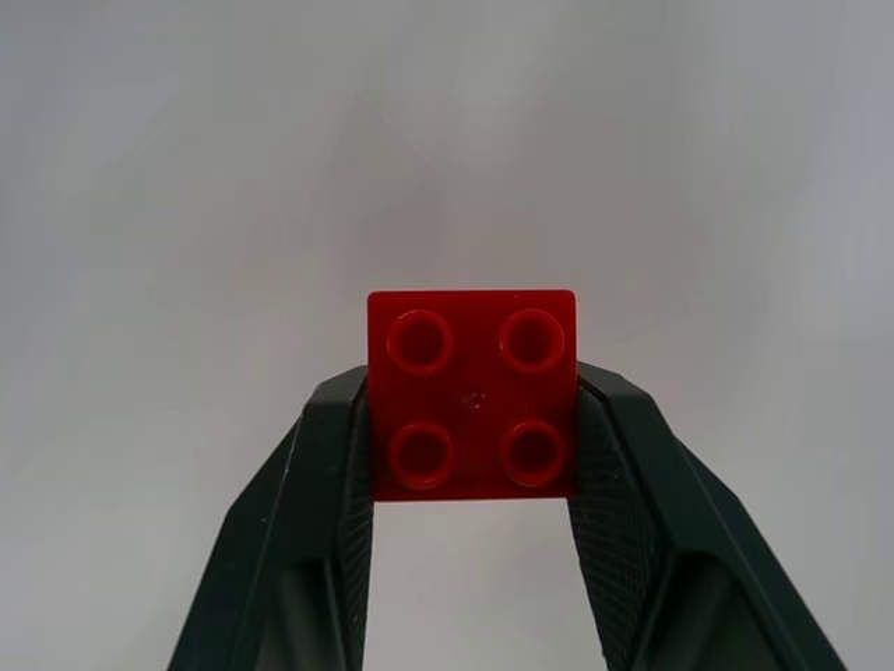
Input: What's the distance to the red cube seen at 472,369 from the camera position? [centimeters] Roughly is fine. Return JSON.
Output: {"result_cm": 8}
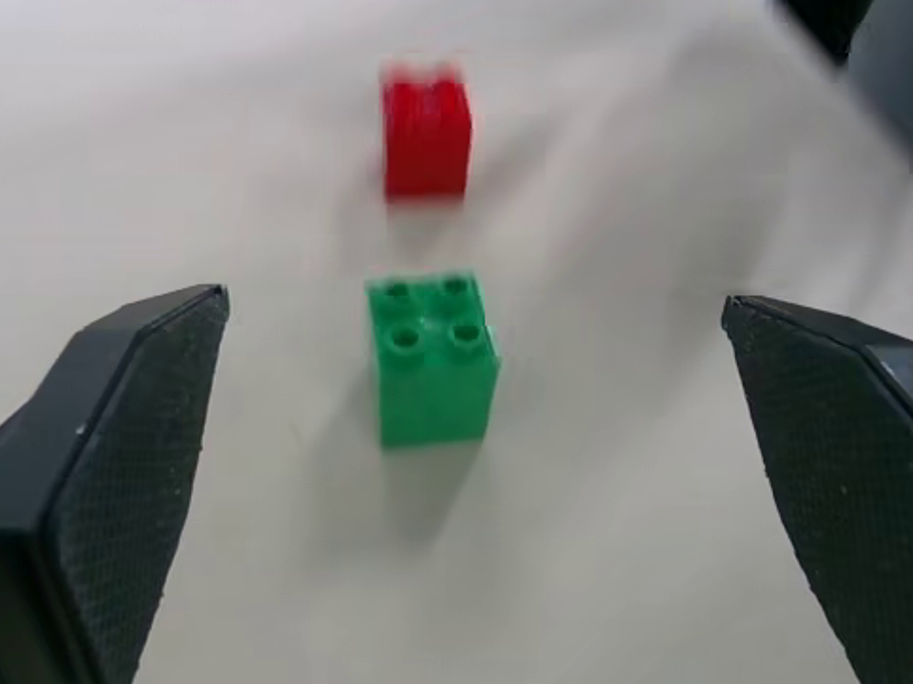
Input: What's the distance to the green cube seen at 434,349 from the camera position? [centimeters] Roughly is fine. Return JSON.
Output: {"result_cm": 18}
